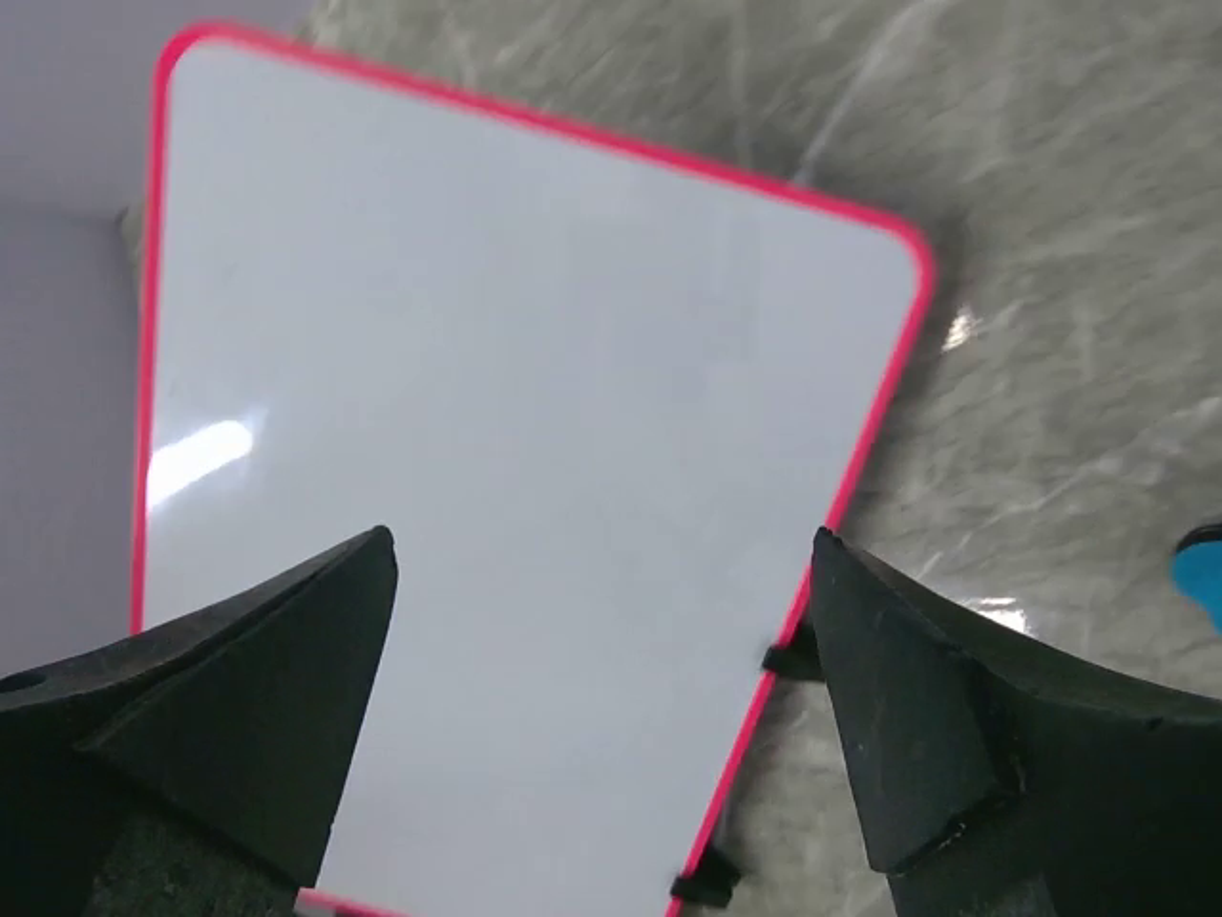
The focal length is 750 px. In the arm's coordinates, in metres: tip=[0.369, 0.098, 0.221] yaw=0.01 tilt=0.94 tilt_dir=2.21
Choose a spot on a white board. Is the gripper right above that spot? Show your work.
White board: at (579, 358)
Going straight down, the gripper lands at: (939, 435)
Error right in the image ~ -0.110 m
Error up in the image ~ 0.032 m
Image right, in the arm's axes = (cos(yaw), sin(yaw)) = (cos(0.01), sin(0.01)) = (1.000, 0.010)
Image up, in the arm's axes = (-sin(yaw), cos(yaw)) = (-0.010, 1.000)
Move = error right * image right + error up * image up = -0.110 * (1.000, 0.010) + 0.032 * (-0.010, 1.000) = (-0.110, 0.031) m
Target = tip + move = (0.369, 0.098) + (-0.110, 0.031) = (0.259, 0.129) m
Length of the move = sqrt((-0.110)**2 + 0.031**2) = 0.114 m
Lined up (within 0.02 m)? 0.114 >= 0.02, so no
